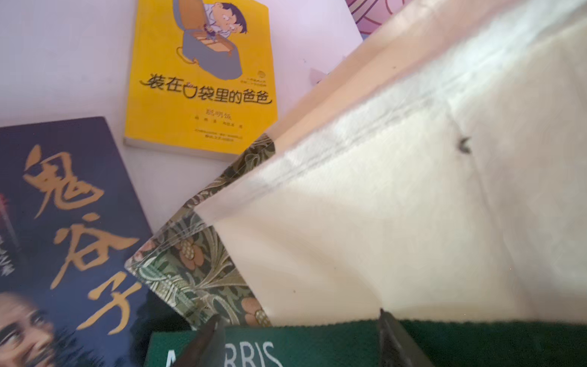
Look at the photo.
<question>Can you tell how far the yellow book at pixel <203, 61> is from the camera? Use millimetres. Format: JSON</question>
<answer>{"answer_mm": 266}</answer>
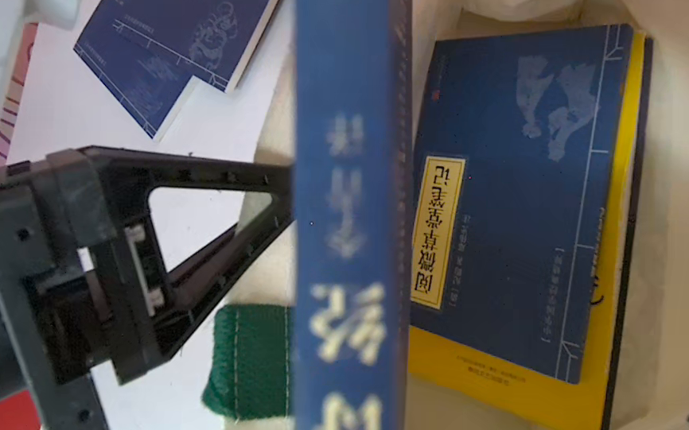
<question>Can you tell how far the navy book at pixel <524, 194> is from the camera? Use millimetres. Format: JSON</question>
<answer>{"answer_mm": 312}</answer>
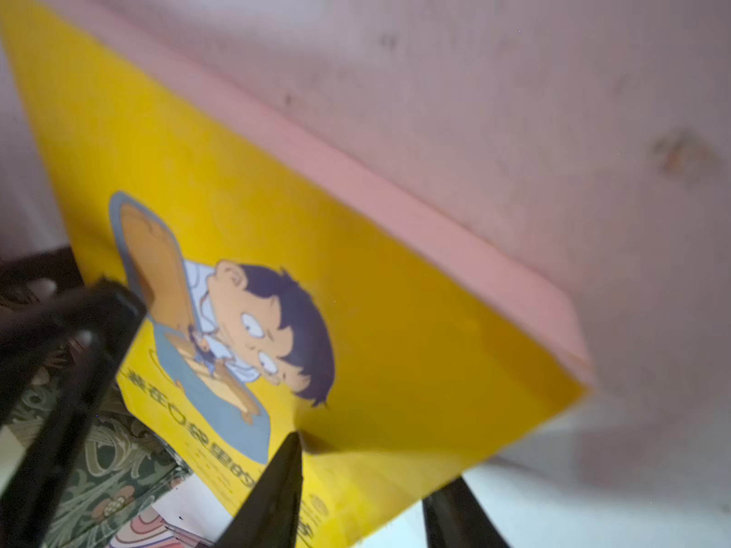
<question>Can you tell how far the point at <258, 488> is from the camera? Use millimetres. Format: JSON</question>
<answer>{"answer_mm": 71}</answer>
